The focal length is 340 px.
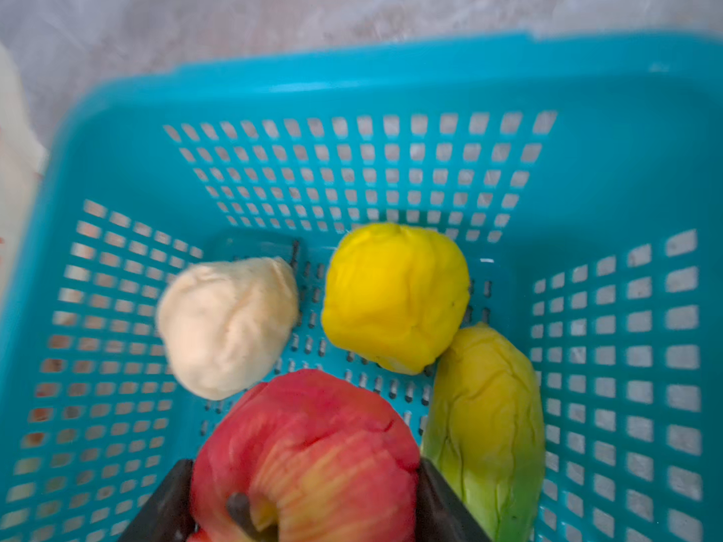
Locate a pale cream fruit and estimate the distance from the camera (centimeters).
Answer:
[226,321], 15.9 centimeters

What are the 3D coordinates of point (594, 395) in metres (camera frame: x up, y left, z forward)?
(-0.045, -0.087, 0.142)

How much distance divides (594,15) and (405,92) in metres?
0.191

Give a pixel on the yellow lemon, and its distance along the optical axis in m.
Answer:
(395,296), 0.149 m

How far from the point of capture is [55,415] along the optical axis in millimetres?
138

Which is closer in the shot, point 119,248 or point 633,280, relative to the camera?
point 633,280

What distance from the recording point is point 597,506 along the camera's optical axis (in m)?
0.134

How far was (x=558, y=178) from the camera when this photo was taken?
0.490ft

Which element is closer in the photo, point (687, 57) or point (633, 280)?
point (687, 57)

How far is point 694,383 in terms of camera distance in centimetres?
10.8

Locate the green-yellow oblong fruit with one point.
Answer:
[489, 421]

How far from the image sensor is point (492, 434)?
0.478ft

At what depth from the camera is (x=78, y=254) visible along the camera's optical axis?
145 millimetres

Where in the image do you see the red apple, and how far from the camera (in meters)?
(307, 458), 0.066 meters

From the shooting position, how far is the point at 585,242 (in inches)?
6.20

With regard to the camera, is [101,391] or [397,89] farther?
[101,391]

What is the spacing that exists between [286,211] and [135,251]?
0.089 meters

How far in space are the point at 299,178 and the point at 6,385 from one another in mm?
155

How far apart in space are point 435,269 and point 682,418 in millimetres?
83

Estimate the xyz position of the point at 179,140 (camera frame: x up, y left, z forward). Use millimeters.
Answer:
(60, 90, 155)

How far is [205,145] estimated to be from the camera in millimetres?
156
